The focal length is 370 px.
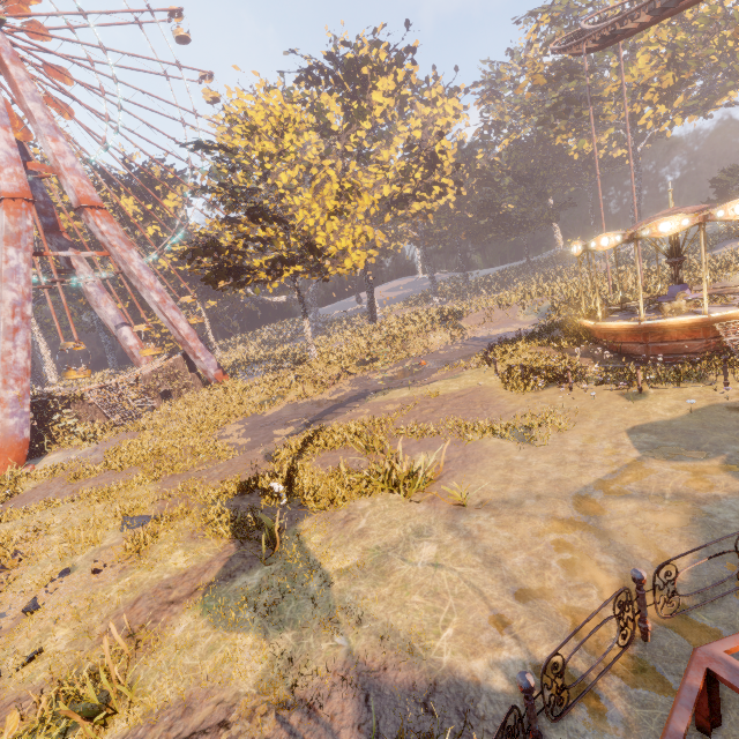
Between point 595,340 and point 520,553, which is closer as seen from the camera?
point 520,553

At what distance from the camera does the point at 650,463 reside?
8.00 m

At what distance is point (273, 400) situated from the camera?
2448cm

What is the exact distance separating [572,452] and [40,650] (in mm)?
11673

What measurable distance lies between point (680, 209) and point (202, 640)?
21173mm

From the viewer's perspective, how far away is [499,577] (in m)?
5.93

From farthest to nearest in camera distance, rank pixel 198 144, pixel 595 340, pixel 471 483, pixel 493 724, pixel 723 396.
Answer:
pixel 198 144
pixel 595 340
pixel 723 396
pixel 471 483
pixel 493 724

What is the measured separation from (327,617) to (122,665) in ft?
11.8

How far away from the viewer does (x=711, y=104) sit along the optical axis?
1768 inches

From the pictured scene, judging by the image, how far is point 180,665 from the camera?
5.75m

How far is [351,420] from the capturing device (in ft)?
50.8

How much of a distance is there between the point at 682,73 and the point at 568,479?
51.2 m

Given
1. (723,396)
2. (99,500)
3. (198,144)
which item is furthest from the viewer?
(198,144)

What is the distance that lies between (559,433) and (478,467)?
8.73ft

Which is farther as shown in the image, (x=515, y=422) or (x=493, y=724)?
(x=515, y=422)

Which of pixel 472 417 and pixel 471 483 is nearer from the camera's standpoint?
pixel 471 483

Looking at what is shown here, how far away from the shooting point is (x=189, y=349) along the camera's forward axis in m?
30.7

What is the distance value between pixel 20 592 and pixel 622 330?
2170 cm

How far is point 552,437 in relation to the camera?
10047mm

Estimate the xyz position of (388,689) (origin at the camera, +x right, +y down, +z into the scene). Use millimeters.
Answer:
(232, 3896, 4492)

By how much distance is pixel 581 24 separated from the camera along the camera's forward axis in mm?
26203

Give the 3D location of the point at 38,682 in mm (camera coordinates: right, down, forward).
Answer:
(-5550, 5260, 6199)

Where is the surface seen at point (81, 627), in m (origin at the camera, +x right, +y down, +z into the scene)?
(-5.55, 4.97, 7.12)
